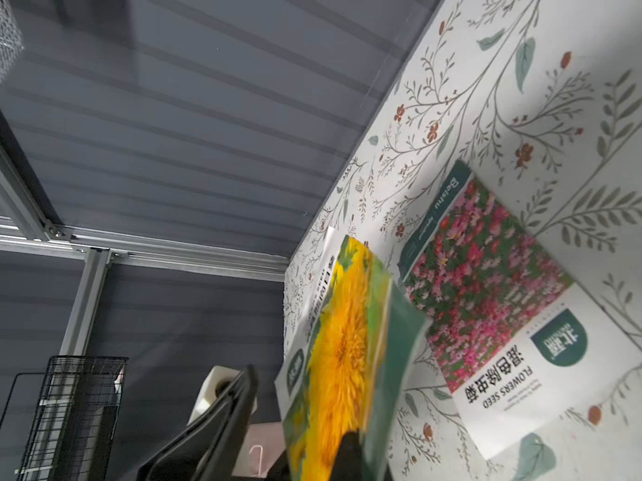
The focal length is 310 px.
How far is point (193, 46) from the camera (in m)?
0.35
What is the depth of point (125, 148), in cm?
46.0
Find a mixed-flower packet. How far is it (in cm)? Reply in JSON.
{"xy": [527, 345], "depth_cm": 18.3}
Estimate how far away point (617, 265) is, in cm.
14.8
